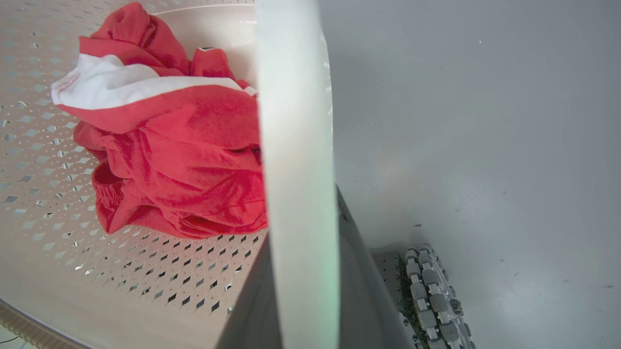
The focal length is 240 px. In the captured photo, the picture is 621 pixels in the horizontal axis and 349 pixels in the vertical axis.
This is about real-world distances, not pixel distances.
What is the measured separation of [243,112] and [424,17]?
0.319m

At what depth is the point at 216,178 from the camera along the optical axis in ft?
0.581

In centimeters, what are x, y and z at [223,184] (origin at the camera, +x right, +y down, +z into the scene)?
(-6.5, 1.0, 18.5)

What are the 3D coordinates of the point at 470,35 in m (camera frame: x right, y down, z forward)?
(0.229, -0.192, 0.330)

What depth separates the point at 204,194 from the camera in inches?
7.09

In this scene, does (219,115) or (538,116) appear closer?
(219,115)

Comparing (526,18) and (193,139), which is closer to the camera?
(193,139)

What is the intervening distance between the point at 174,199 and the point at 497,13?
0.450 m

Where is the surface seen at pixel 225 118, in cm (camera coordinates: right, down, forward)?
(-5.7, -3.7, 16.8)

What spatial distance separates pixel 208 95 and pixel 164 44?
0.283ft

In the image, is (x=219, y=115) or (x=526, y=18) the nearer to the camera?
(x=219, y=115)

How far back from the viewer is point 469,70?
1.132 ft

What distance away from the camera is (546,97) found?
0.337 metres

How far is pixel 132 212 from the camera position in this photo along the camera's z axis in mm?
203

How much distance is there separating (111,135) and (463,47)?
1.402ft

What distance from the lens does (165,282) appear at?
8.63 inches

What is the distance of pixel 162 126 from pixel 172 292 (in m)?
0.154

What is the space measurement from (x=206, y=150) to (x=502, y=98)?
41.2cm

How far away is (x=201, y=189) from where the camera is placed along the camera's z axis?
0.581 ft

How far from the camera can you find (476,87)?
35.1 cm

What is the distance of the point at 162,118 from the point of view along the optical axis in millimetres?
161
